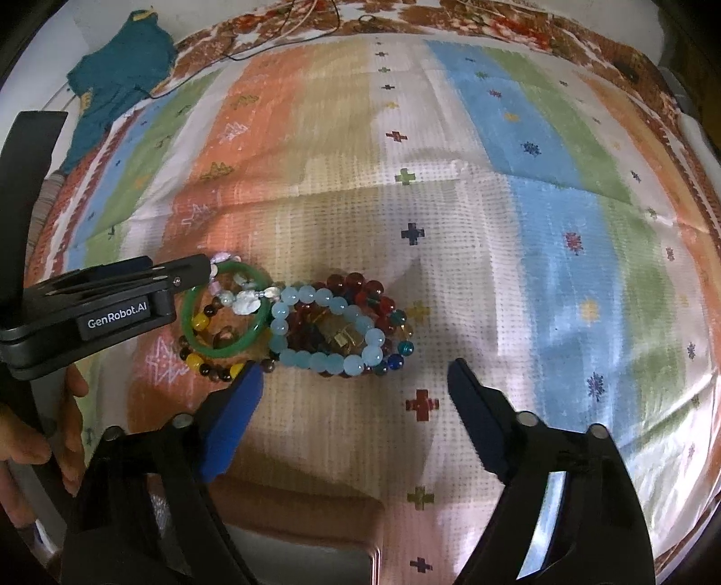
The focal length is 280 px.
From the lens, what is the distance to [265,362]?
17.1 centimetres

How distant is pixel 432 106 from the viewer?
24.5cm

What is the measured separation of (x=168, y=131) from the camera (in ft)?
0.983

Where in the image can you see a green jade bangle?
(226,352)

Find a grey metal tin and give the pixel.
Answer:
(306, 558)

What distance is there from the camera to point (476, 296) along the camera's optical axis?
171 mm

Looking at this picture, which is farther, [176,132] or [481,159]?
[176,132]

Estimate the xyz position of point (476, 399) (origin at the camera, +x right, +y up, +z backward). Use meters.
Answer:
(0.041, -0.037, -0.086)

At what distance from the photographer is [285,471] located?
0.487ft

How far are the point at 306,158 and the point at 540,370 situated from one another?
256 mm

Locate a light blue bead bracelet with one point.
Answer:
(325, 360)

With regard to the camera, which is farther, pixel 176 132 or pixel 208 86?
pixel 208 86

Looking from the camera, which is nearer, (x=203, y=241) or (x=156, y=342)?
(x=156, y=342)

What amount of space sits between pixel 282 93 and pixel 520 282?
1.157ft

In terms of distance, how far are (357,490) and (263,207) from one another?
0.728ft

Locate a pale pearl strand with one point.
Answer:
(245,303)

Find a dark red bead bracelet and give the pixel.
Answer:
(355, 283)

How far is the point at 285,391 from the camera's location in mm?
167

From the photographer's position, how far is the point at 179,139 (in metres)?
0.282

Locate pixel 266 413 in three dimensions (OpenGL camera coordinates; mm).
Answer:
(-60, -78, -163)

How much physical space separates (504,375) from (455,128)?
231 millimetres

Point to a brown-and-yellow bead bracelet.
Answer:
[195, 360]

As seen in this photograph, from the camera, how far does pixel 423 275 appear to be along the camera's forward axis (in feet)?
0.593
